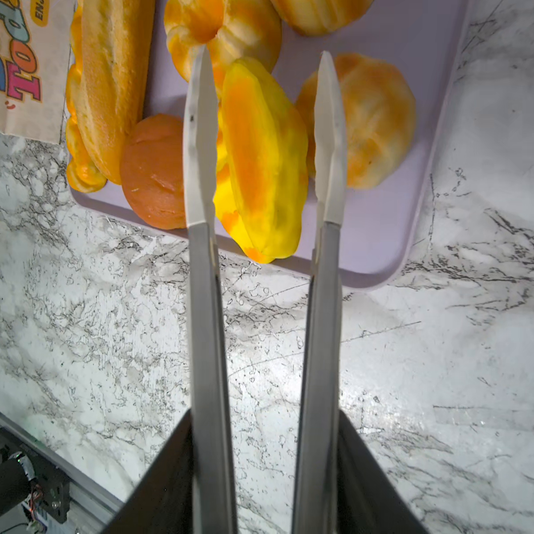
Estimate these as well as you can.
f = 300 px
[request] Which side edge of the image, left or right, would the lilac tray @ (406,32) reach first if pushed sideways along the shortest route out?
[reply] right
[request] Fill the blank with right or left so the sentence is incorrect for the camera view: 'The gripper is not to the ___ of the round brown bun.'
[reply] right
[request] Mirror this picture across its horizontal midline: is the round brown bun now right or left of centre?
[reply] left
